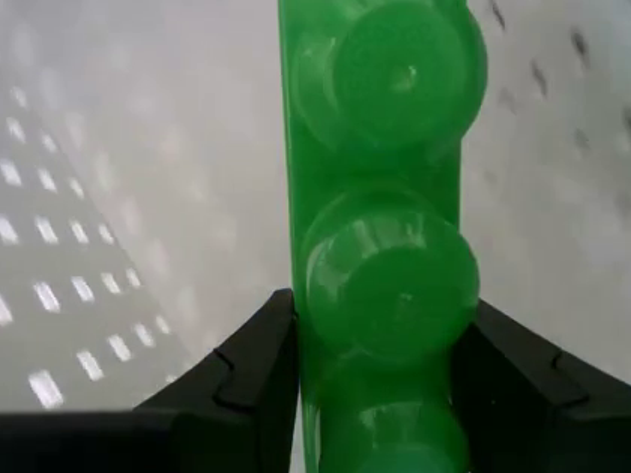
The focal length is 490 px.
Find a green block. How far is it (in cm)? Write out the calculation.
Pixel: (377, 206)
Opposite edges: (290, 235), (458, 227)
Size in pixels = sqrt((458 - 290)^2 + (235 - 227)^2) = 168 px
True size ≈ 2.9 cm
Depth = focal length * true size / size in pixels = 490 * 2.9 / 168 = 8.5 cm
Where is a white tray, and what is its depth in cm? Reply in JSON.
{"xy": [39, 174], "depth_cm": 16.2}
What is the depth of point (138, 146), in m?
0.189
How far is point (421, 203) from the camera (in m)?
0.082
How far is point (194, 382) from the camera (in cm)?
6.5
